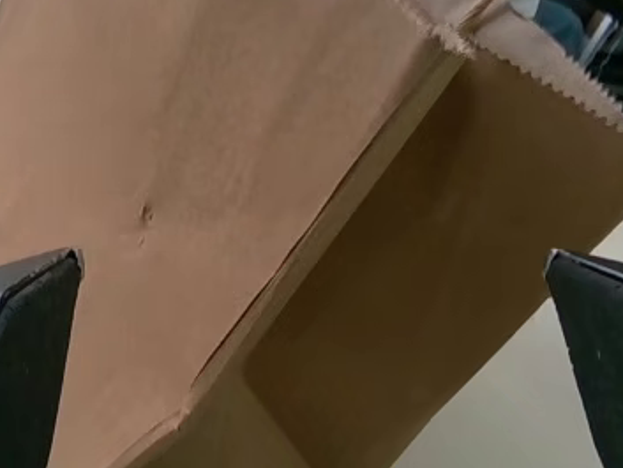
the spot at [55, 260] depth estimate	9.5cm.
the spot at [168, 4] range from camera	16.5cm.
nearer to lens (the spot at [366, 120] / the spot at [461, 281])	The spot at [366, 120].
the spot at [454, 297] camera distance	16.2cm.
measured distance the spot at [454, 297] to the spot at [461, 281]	0.6cm.
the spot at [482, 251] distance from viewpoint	15.1cm.
